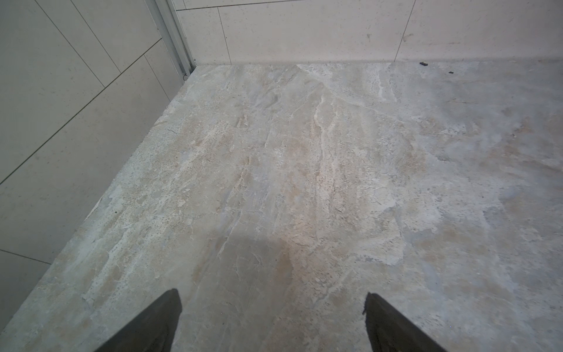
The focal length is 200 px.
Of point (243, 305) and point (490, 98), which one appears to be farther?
point (490, 98)

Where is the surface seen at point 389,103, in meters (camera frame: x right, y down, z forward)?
(0.147, -0.094, 0.255)

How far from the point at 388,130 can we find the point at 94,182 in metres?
0.374

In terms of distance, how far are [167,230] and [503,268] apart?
0.910 ft

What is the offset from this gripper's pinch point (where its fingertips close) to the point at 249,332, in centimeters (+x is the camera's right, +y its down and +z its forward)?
(-1.8, 5.1, 4.7)

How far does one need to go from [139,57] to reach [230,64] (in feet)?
0.493

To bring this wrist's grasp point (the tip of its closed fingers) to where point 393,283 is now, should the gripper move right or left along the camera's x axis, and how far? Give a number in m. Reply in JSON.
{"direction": "right", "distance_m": 0.088}

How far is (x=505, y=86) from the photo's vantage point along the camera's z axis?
0.248 metres

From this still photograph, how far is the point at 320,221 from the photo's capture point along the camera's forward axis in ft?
0.588

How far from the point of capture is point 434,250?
15.6 centimetres

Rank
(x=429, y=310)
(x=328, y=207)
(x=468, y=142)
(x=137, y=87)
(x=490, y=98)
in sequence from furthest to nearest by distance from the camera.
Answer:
(x=137, y=87) → (x=490, y=98) → (x=468, y=142) → (x=328, y=207) → (x=429, y=310)

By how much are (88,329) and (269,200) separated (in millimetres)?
172

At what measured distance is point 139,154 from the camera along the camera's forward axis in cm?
26.3

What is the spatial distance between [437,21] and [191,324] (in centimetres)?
46.2

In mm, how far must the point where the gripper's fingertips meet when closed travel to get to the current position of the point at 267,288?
67

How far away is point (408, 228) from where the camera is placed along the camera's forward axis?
0.167 metres

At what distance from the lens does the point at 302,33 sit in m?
0.327

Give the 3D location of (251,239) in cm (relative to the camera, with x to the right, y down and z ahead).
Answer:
(-2.2, 5.0, 17.8)

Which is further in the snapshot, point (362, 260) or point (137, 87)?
point (137, 87)

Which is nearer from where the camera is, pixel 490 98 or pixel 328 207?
pixel 328 207

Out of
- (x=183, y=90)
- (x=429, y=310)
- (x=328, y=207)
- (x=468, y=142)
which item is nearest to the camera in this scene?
(x=429, y=310)

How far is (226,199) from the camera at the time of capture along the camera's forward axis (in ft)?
0.671

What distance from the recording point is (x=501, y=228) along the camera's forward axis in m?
0.159

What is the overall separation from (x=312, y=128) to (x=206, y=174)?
0.450ft

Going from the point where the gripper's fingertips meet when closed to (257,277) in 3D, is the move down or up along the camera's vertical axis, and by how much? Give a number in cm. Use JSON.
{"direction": "down", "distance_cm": 2.2}

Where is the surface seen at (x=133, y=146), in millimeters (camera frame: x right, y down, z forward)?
(-221, -50, 305)

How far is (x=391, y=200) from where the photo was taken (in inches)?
7.18
